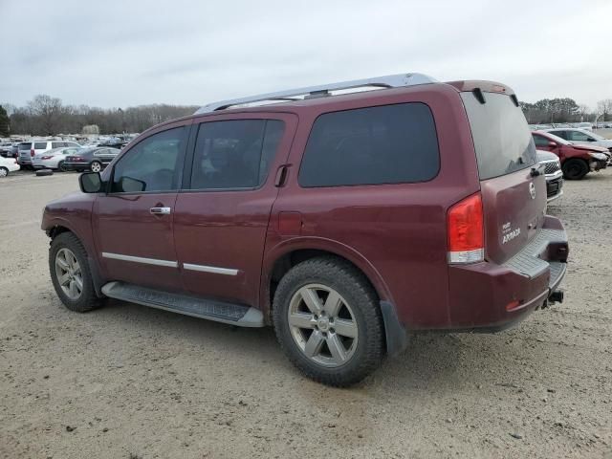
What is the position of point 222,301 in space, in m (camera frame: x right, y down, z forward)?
(-0.63, 0.54, 3.82)

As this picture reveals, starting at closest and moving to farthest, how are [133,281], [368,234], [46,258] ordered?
[368,234], [133,281], [46,258]

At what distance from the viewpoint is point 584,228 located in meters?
7.64

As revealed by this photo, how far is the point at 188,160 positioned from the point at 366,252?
1.76 meters

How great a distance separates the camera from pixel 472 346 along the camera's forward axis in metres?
3.71

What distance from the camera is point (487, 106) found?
10.1ft

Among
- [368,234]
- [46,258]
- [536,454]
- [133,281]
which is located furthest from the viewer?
[46,258]

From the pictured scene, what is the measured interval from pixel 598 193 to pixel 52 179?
21842mm

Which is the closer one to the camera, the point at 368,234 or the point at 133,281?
the point at 368,234

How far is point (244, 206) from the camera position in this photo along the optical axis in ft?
11.4

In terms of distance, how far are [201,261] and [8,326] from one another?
7.27 ft

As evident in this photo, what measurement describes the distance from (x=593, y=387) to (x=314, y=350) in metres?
1.69

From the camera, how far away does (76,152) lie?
96.1 ft

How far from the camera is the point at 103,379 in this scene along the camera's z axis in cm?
349

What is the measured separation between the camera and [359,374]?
3.08m

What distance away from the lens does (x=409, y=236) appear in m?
2.79

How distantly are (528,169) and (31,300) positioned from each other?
4.94 m

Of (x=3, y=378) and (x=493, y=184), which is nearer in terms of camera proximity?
(x=493, y=184)

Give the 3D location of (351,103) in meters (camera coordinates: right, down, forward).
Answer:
(0.28, -0.78, 3.15)

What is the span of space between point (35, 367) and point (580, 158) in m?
14.6

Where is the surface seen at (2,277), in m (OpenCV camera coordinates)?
(-3.76, 0.60, 6.28)

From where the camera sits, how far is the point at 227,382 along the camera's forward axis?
133 inches

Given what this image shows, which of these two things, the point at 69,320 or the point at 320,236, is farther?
the point at 69,320
